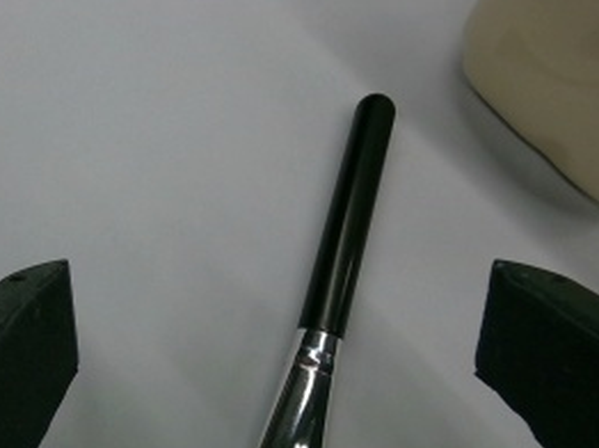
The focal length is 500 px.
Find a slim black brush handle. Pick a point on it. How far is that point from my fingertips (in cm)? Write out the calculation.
Where the fingertips would meet: pixel (271, 282), depth ≈ 11.2 cm
Slim black brush handle: pixel (325, 312), depth ≈ 12.6 cm
Forward = object depth - fingertip depth = 12.6 - 11.2 = 1.4 cm
Right of the fingertips ≈ 1.5 cm
Down from the fingertips ≈ 0.8 cm
Straight-line distance = √(forward² + right² + down²) = √(1.4² + 1.5² + 0.8²) = 2.2 cm
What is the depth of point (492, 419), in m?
0.126
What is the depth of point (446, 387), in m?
0.128
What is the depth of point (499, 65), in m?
0.137
